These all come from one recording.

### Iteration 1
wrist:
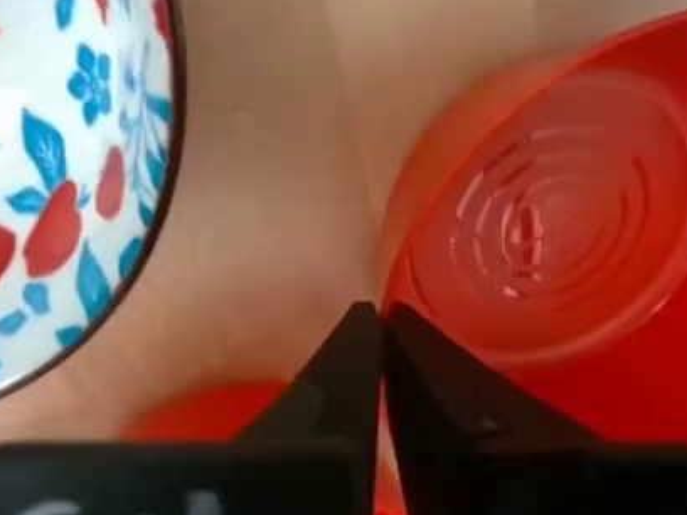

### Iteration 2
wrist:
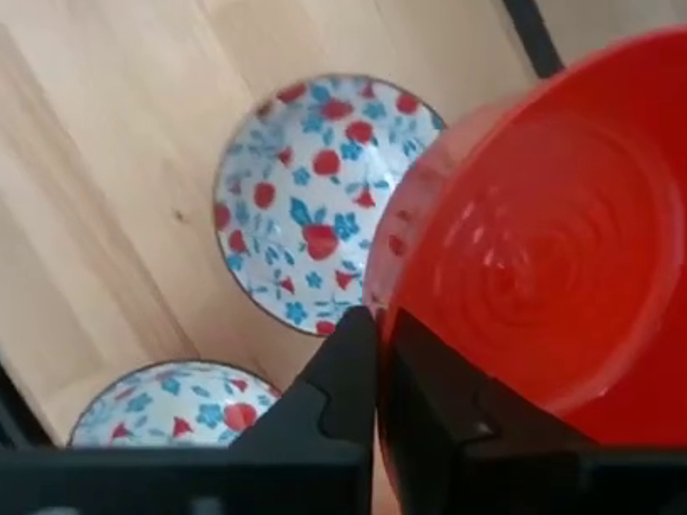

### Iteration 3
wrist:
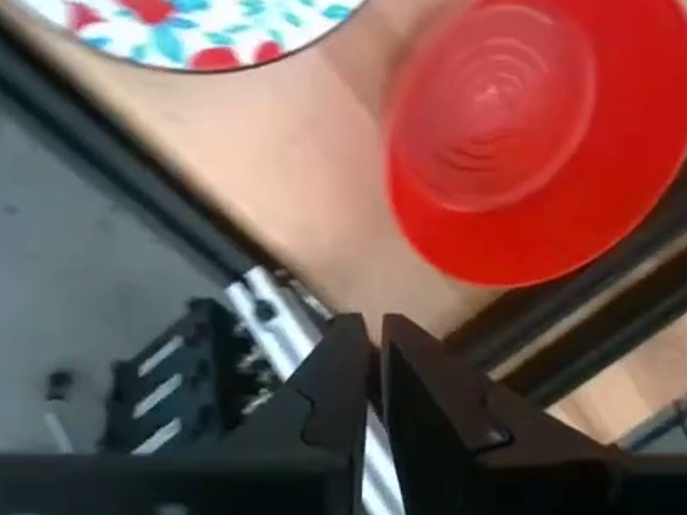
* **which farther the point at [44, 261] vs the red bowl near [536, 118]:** The point at [44, 261].
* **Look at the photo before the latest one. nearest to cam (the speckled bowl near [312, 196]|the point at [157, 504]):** The point at [157, 504].
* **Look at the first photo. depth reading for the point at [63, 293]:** 8.6 centimetres.
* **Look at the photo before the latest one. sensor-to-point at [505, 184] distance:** 13.6 centimetres.
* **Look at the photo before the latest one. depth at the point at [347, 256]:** 29.4 centimetres.
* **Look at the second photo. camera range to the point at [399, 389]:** 8.3 centimetres.
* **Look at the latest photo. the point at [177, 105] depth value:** 20.7 centimetres.
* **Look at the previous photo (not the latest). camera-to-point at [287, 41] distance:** 28.7 centimetres.
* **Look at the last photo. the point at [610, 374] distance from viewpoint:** 36.0 centimetres.
